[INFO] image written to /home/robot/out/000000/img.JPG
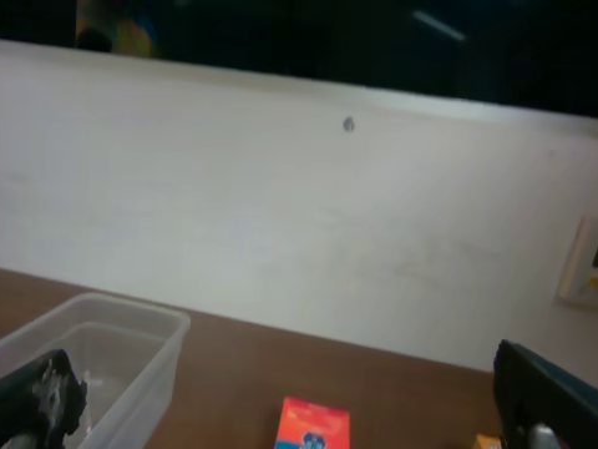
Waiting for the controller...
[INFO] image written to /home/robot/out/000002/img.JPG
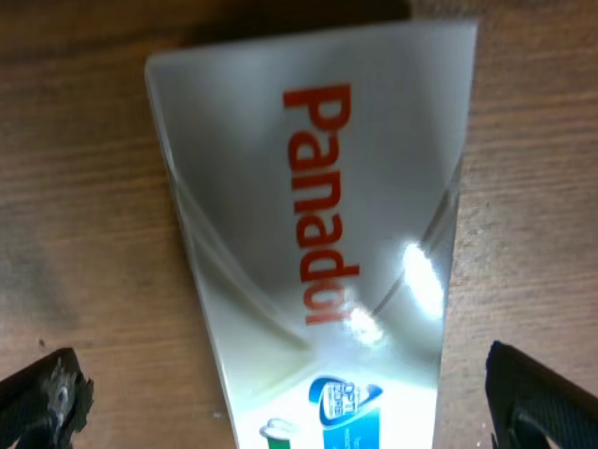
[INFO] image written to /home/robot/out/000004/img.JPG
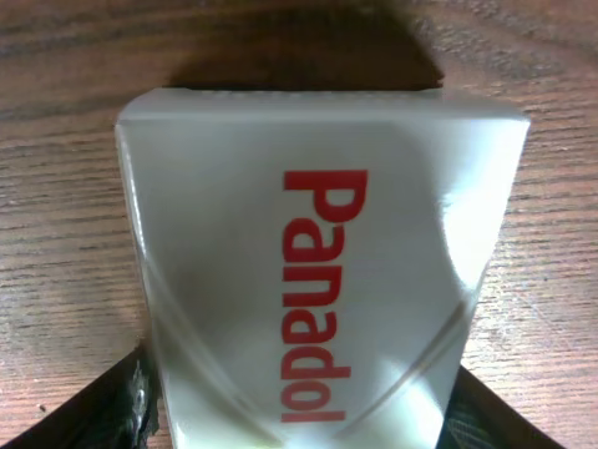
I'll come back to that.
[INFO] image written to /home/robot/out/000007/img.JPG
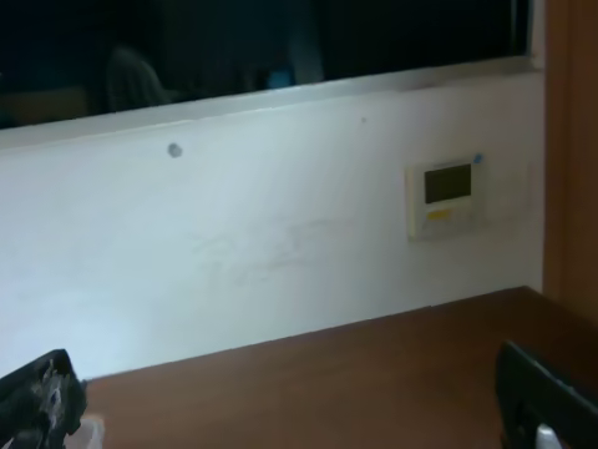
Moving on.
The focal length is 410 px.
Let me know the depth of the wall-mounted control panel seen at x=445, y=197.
~68.0 cm

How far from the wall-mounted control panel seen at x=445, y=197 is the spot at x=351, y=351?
~29.0 cm

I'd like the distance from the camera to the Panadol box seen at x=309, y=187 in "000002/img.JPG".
~7.1 cm

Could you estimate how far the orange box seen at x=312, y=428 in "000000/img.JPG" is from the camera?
~38.6 cm

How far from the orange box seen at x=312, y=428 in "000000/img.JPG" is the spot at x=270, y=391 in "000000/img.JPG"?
~11.8 cm

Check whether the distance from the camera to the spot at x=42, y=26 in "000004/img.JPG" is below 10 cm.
yes

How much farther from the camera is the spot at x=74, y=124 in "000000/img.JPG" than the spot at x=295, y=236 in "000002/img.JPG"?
55.7 cm

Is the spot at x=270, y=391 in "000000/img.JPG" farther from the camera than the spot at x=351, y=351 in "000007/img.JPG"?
no

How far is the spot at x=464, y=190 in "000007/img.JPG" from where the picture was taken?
~68.4 cm

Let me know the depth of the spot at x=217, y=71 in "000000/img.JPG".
~60.0 cm

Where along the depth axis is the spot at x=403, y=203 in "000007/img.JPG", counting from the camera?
~66.7 cm

